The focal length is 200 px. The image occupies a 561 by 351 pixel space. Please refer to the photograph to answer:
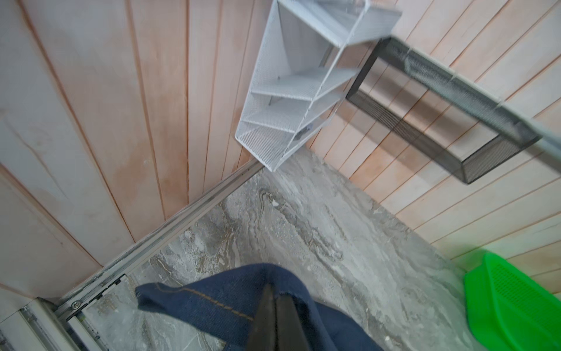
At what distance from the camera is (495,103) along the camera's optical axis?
420mm

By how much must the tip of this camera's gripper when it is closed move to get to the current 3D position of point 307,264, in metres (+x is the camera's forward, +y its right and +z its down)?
(0.386, 0.081, 0.139)

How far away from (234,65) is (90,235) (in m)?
0.36

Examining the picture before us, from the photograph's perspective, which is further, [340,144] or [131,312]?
[340,144]

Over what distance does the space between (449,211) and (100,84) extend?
862mm

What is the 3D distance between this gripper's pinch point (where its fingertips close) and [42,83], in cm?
25.7

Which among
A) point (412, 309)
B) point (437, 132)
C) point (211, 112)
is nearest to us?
point (211, 112)

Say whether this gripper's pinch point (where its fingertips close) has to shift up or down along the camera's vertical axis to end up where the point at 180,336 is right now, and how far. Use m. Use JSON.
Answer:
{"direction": "down", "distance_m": 0.193}

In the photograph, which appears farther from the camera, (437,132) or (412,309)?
(437,132)

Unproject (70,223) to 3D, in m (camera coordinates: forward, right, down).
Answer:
(0.278, -0.289, 0.055)

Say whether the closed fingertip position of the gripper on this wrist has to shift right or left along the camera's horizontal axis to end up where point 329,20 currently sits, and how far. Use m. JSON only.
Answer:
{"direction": "right", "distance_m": 0.083}

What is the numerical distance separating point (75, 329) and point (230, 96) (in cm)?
44.6

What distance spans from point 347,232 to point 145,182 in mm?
520

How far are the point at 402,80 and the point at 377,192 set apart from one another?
0.34 m

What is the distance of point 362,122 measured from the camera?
636 millimetres

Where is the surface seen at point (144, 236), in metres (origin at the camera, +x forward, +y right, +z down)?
(0.441, -0.291, 0.116)

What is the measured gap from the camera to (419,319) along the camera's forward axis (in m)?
0.49

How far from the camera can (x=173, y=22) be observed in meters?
0.23

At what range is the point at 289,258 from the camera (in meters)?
0.47

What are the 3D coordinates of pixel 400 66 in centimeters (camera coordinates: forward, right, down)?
(40.4, 25.9, -22.1)

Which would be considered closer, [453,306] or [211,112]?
[211,112]

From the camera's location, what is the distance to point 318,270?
1.576 ft

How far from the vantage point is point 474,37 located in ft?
1.41

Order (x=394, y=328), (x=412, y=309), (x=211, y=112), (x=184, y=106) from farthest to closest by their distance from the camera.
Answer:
(x=412, y=309) > (x=394, y=328) > (x=211, y=112) > (x=184, y=106)

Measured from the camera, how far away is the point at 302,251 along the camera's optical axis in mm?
495

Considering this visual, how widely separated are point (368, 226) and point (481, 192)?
313mm

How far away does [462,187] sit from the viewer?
1.871 ft
